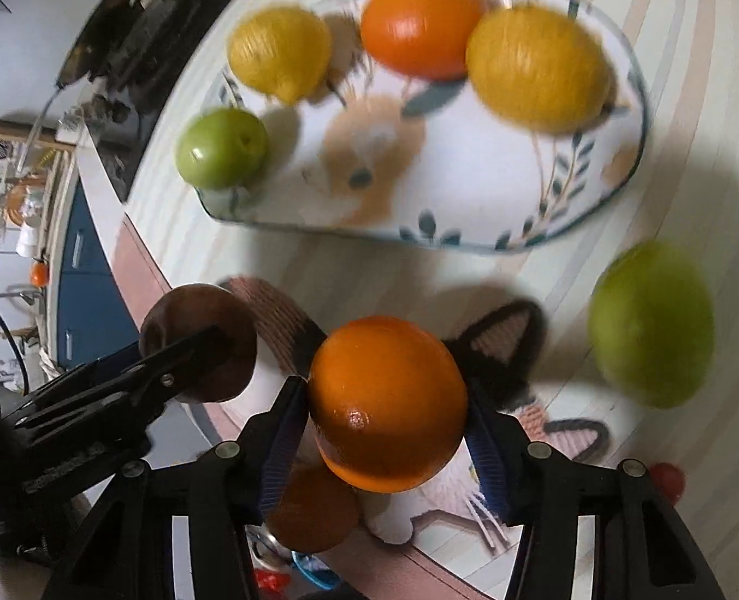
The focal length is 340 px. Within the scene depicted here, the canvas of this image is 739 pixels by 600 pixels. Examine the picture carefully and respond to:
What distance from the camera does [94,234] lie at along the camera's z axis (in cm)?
84.2

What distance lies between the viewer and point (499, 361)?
14.3 cm

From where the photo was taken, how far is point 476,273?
0.485 ft

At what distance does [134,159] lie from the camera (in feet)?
1.077

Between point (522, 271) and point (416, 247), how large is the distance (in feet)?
0.171

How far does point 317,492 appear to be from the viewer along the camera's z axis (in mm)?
150

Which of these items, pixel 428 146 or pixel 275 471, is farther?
pixel 428 146

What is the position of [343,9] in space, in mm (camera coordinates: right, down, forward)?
(-19, -186, 156)

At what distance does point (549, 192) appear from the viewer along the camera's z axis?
11.8 cm

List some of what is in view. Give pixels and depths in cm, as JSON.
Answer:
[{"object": "small green fruit", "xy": [221, 146], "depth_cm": 15.7}, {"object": "patterned plate", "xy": [471, 183], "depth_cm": 13.9}, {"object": "large lemon", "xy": [539, 69], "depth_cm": 8.1}, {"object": "large green fruit", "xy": [651, 322], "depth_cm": 7.5}, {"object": "small lemon", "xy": [278, 53], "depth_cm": 13.7}]

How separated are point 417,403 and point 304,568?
4.096ft

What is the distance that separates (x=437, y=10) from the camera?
99mm

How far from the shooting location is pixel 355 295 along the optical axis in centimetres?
17.7

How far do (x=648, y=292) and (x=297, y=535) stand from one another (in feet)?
0.609

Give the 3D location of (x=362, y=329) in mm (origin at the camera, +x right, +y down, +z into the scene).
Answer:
(-2, 9, 103)

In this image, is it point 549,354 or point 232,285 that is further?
point 232,285

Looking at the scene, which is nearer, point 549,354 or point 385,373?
point 385,373

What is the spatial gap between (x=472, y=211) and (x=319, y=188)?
0.281ft
